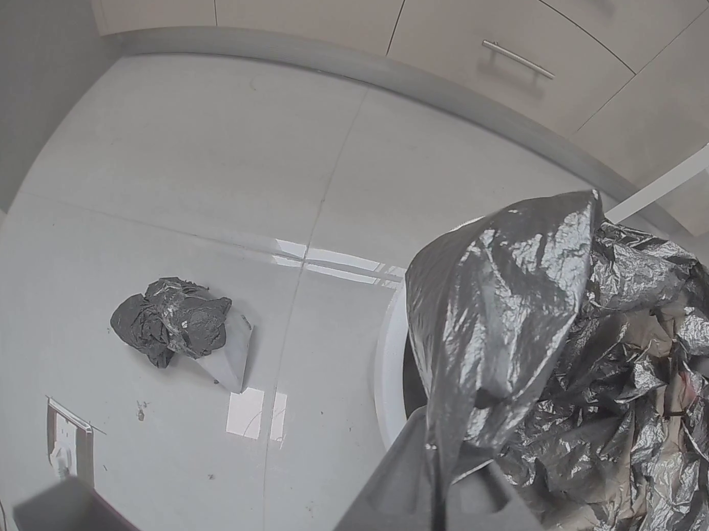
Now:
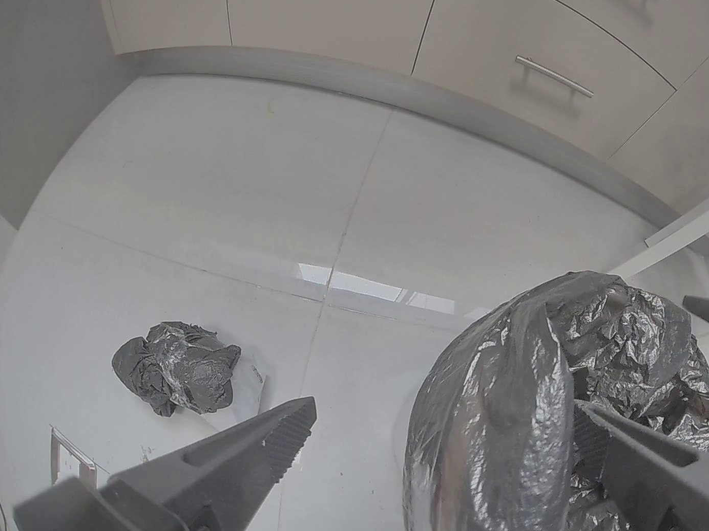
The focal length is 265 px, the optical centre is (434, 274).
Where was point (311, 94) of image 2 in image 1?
[291, 72]
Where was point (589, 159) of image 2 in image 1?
[553, 137]
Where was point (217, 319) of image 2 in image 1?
[208, 278]
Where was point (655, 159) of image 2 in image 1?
[616, 138]
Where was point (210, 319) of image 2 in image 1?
[201, 278]
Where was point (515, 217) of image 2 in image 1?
[480, 187]
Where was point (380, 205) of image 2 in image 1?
[356, 175]
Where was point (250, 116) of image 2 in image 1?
[234, 93]
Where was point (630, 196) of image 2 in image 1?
[594, 173]
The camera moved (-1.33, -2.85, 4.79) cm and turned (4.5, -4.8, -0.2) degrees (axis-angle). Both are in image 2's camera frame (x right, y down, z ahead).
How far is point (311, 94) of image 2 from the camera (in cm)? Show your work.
Same point in image 1: (291, 72)
Lens distortion: too large to triangulate
Estimated depth ≈ 47.5 cm
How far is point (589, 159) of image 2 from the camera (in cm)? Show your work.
Same point in image 1: (553, 137)
Lens distortion: too large to triangulate
Estimated depth ≈ 54.1 cm
